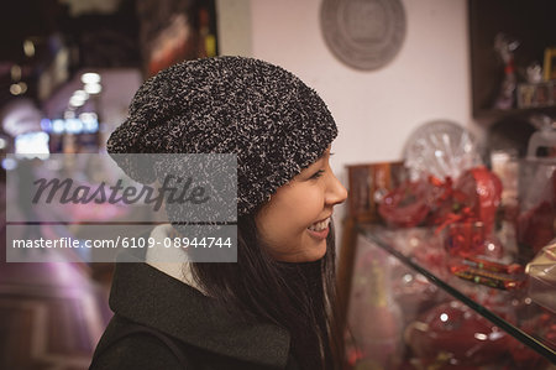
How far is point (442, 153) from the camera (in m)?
2.012
